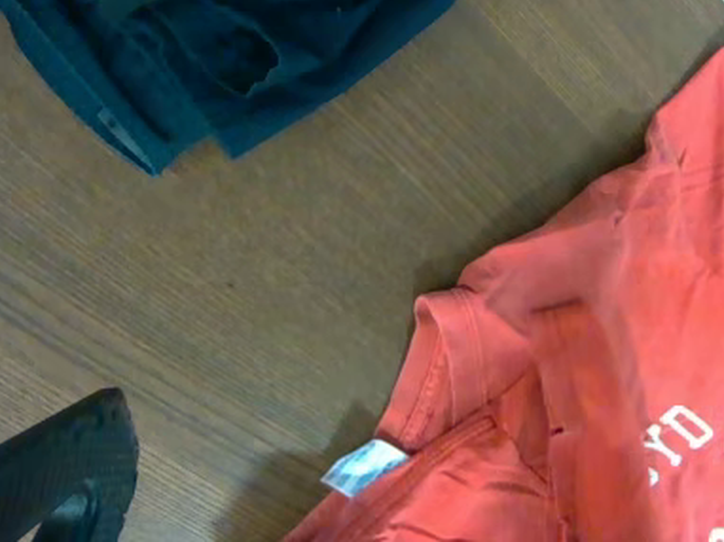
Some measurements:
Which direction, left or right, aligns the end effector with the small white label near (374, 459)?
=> Left.
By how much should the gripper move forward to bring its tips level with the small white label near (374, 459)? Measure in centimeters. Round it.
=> ~16 cm.
